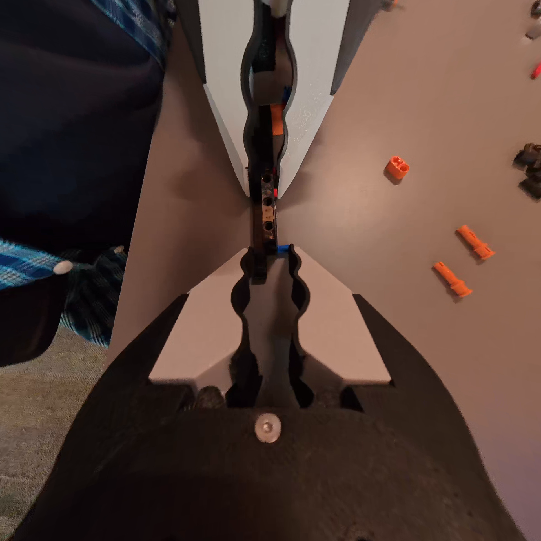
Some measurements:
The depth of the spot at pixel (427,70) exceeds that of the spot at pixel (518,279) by 4 cm.
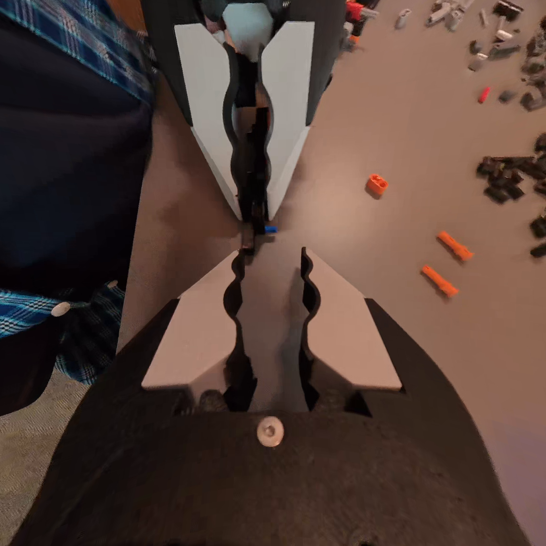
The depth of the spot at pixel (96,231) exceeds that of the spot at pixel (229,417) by 12 cm.
